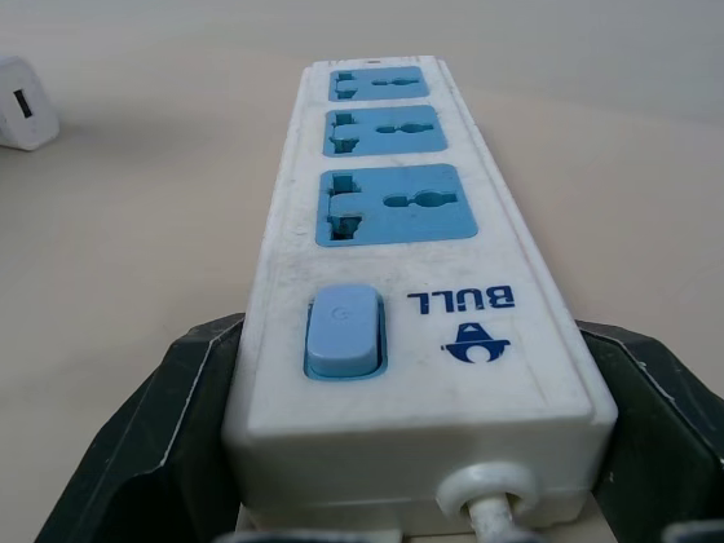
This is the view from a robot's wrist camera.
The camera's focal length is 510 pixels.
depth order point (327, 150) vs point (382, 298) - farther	Point (327, 150)
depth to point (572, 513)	3.2 inches
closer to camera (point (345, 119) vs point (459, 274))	Point (459, 274)
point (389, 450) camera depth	2.7 inches
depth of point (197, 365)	2.8 inches
